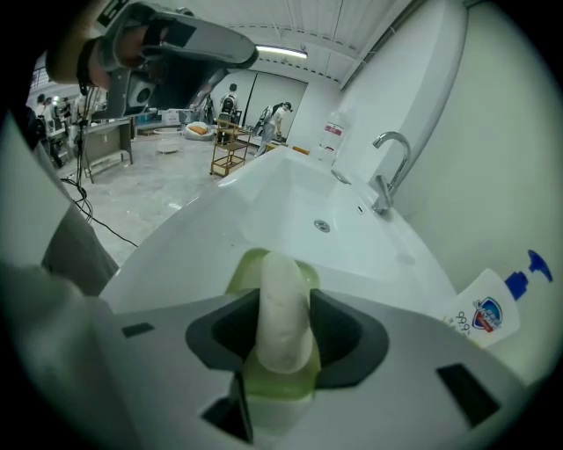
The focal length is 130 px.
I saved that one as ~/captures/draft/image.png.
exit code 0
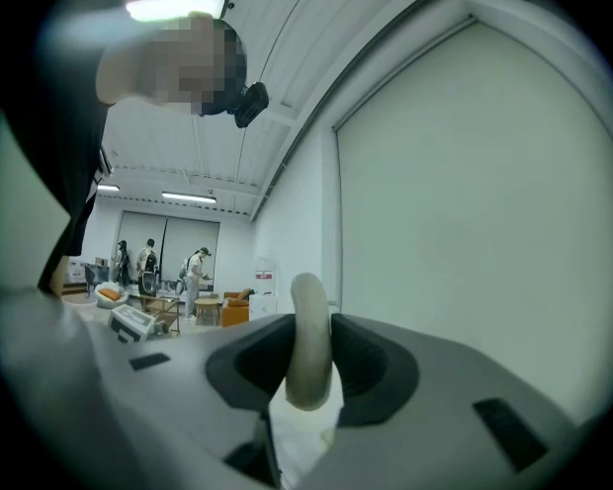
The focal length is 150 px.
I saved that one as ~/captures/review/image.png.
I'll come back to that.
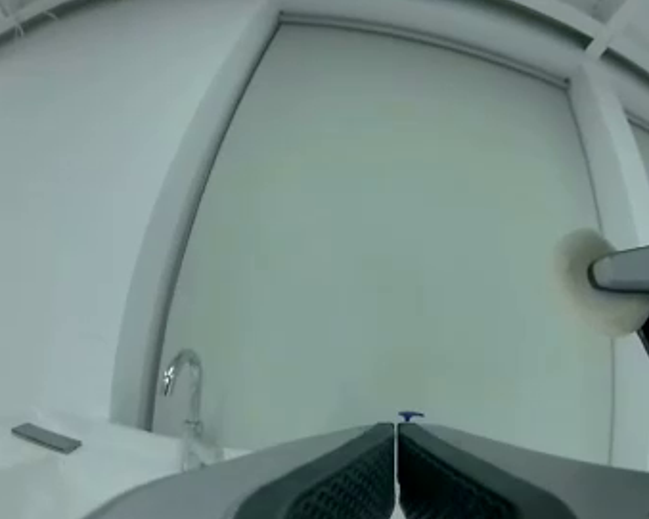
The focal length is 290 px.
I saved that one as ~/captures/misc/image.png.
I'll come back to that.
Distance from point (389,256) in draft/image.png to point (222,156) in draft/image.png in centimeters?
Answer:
313 centimeters
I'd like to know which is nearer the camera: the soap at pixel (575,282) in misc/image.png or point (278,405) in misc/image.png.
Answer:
the soap at pixel (575,282) in misc/image.png
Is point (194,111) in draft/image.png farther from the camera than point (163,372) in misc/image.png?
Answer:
yes
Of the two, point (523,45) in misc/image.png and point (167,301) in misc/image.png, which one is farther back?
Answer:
point (523,45) in misc/image.png
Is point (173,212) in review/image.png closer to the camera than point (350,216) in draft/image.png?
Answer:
no
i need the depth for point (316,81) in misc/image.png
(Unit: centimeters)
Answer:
115 centimeters
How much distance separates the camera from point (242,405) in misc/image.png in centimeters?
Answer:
74 centimeters
